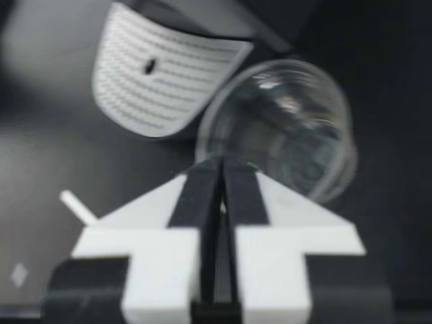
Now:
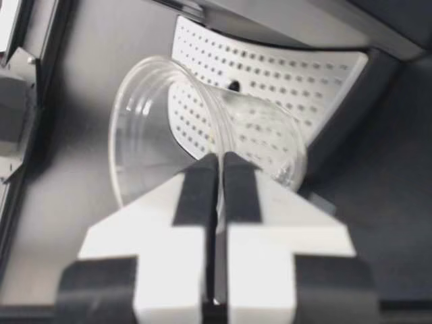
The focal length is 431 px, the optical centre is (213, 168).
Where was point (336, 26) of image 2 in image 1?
[227, 17]
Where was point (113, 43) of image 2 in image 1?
[52, 21]
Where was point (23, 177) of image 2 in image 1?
out of view
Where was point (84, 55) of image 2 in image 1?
[23, 29]
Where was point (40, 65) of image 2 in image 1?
out of view
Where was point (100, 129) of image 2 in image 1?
[32, 97]
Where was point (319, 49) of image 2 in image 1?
[220, 38]
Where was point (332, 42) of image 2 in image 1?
[228, 31]
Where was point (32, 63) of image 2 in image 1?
out of view
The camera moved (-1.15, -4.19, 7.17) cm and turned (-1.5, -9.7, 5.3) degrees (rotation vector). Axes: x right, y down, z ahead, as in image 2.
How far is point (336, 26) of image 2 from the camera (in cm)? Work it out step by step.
Same point in image 1: (227, 17)
Lens distortion: small
With the camera's turn undone = (227, 17) rotated by (1.5, 9.7, -5.3) degrees = (286, -3)
Parallax in x = 286 − 336 = -50 px
Pixels from centre = 286 − 213 = 73 px
Depth = (focal length × move right − pixels from centre × move ahead) ÷ parallax = (431 × (-1.15) − 73 × 7.17) ÷ (-50) = (-495.65 − 523.41) ÷ (-50) = -1019.06 ÷ (-50) = 20.4 cm
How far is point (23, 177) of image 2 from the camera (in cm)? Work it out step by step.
Same point in image 1: out of view, so can't triangulate
Depth by eye ≈ 65.8 cm
